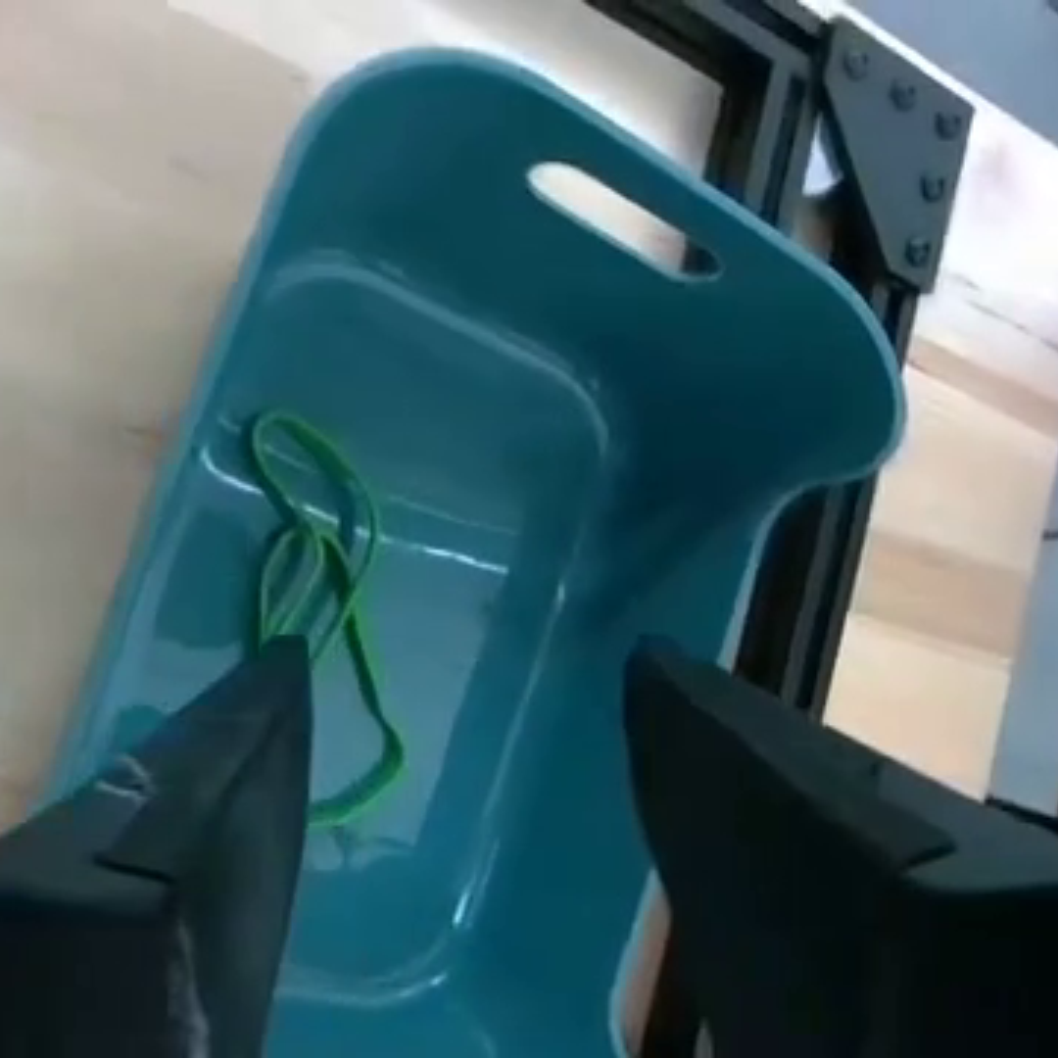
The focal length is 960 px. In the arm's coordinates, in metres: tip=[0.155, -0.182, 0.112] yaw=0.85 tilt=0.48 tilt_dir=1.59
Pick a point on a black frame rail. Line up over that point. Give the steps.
Black frame rail: pixel (809, 77)
Spot straight below the gripper: (252, 584)
Error right in the image ≈ 0.159 m
Error up in the image ≈ 0.141 m
Image right, in the arm's axes = (cos(yaw), sin(yaw)) = (cos(0.85), sin(0.85)) = (0.660, 0.751)
Image up, in the arm's axes = (-sin(yaw), cos(yaw)) = (-0.751, 0.660)
Move = error right × image right + error up × image up = 0.159 × (0.660, 0.751) + 0.141 × (-0.751, 0.660) = (-0.001, 0.212) m
Goal = tip + move = (0.155, -0.182) + (-0.001, 0.212) = (0.154, 0.030) m
Length of the move = √((-0.001)² + 0.212²) = 0.212 m
Lined up before moving (within 0.02 m)? 0.212 ≥ 0.02, so no
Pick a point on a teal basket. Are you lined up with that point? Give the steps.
Teal basket: pixel (583, 407)
Spot straight below the gripper: (252, 584)
Error right in the image ≈ 0.091 m
Error up in the image ≈ 0.044 m
Image right, in the arm's axes = (cos(yaw), sin(yaw)) = (cos(0.85), sin(0.85)) = (0.660, 0.751)
Image up, in the arm's axes = (-sin(yaw), cos(yaw)) = (-0.751, 0.660)
Move = error right × image right + error up × image up = 0.091 × (0.660, 0.751) + 0.044 × (-0.751, 0.660) = (0.027, 0.097) m
Goal = tip + move = (0.155, -0.182) + (0.027, 0.097) = (0.182, -0.085) m
Length of the move = √(0.027² + 0.097²) = 0.101 m
Lined up (within 0.02 m)? 0.101 ≥ 0.02, so no
